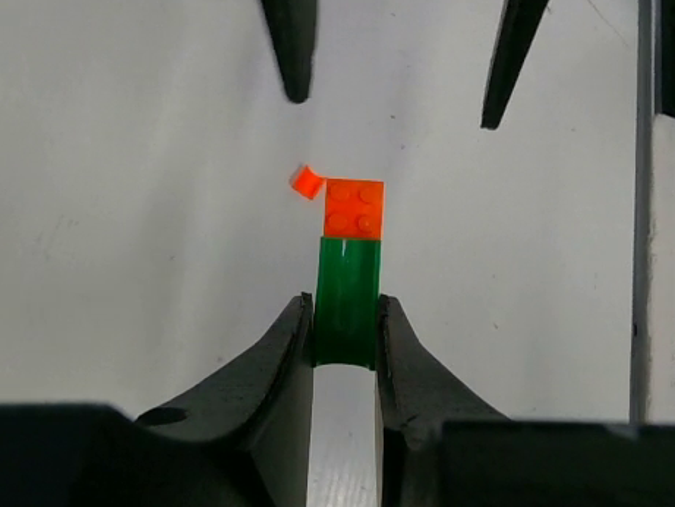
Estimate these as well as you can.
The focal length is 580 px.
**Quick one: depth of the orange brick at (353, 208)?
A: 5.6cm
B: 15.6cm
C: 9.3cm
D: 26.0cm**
B

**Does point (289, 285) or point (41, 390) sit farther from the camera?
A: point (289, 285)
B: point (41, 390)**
A

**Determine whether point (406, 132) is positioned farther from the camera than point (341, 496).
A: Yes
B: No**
A

